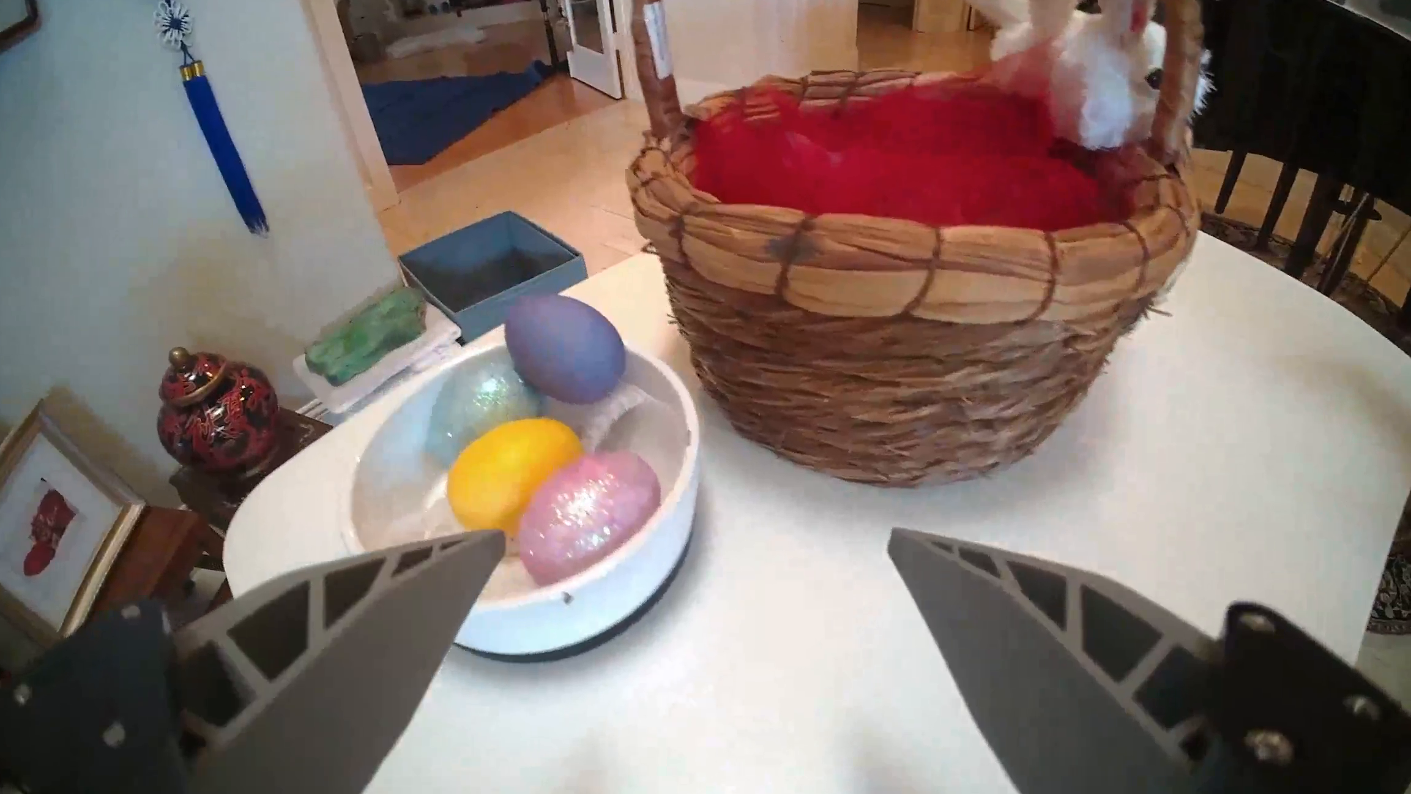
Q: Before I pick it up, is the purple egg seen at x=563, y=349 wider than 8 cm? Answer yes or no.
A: no
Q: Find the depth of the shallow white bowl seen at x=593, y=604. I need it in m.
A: 0.193 m
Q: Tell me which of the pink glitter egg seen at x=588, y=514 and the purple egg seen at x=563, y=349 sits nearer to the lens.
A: the pink glitter egg
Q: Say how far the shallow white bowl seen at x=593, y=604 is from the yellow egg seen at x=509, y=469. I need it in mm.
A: 58 mm
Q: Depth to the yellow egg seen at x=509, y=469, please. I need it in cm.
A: 21.5 cm
